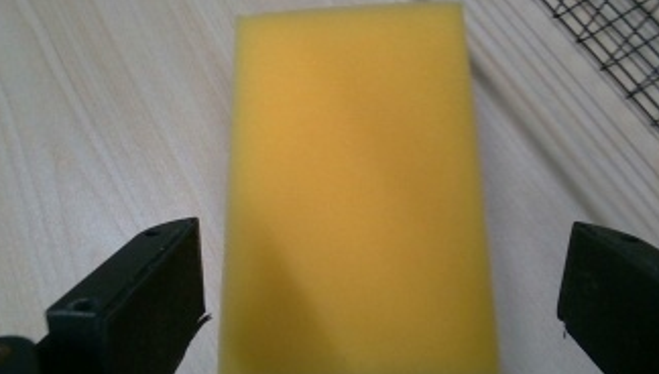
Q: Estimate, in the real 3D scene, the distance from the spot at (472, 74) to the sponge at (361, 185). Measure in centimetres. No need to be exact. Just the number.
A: 7
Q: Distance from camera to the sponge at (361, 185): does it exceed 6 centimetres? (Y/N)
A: Y
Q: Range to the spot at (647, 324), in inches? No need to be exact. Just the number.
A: 3
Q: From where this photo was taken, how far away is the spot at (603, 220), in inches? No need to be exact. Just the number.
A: 6
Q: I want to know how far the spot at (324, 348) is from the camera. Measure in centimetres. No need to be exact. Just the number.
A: 11
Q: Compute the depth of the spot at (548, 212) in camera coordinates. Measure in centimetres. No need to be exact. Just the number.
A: 14
